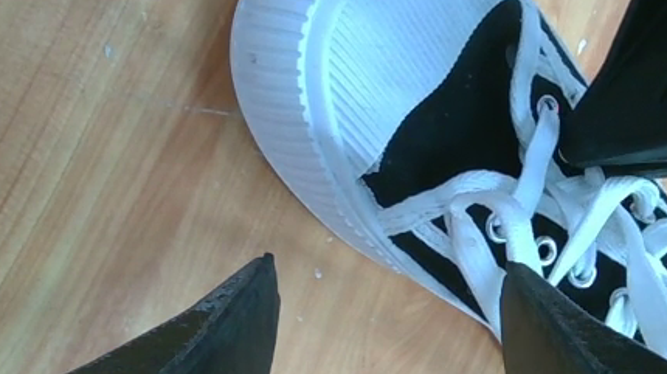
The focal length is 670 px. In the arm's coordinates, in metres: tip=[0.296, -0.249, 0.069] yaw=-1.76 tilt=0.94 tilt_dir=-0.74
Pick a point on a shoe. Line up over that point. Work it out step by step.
Shoe: at (408, 79)
Where the gripper would land: (268, 229)
Offset right in the picture ≈ 0.020 m
Offset up in the picture ≈ 0.044 m
Picture right, in the arm's axes = (cos(yaw), sin(yaw)) = (cos(-1.76), sin(-1.76)) = (-0.188, -0.982)
Picture up, in the arm's axes = (-sin(yaw), cos(yaw)) = (0.982, -0.188)
Move = offset right × picture right + offset up × picture up = 0.020 × (-0.188, -0.982) + 0.044 × (0.982, -0.188) = (0.039, -0.028) m
Target = tip + move = (0.296, -0.249) + (0.039, -0.028) = (0.335, -0.277) m
Length of the move = √(0.039² + (-0.028)²) = 0.048 m
Lined up to begin with (within 0.02 m)? 0.048 ≥ 0.02, so no
